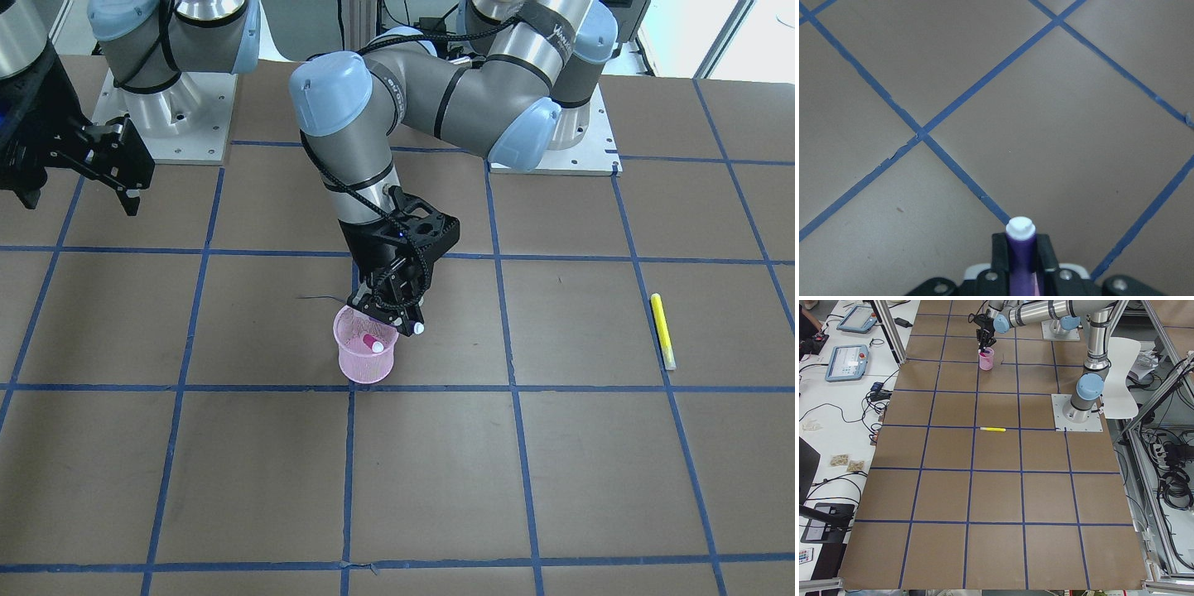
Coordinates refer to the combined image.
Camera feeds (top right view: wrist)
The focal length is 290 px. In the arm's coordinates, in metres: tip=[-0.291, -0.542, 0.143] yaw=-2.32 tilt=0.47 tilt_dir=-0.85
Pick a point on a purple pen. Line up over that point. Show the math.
Purple pen: pixel (1021, 257)
Where the gripper would land: (1020, 251)
Error right in the picture ≈ -0.002 m
Error up in the picture ≈ -0.003 m
Picture right, in the arm's axes = (cos(yaw), sin(yaw)) = (cos(-2.32), sin(-2.32)) = (-0.681, -0.732)
Picture up, in the arm's axes = (-sin(yaw), cos(yaw)) = (0.732, -0.681)
Move = error right * picture right + error up * picture up = -0.002 * (-0.681, -0.732) + (-0.003) * (0.732, -0.681) = (-0.001, 0.004) m
New position = tip + move = (-0.291, -0.542) + (-0.001, 0.004) = (-0.292, -0.538) m
Distance to move = sqrt((-0.001)^2 + 0.004^2) = 0.004 m
Lined up already (within 0.02 m)? 0.004 < 0.02, so yes
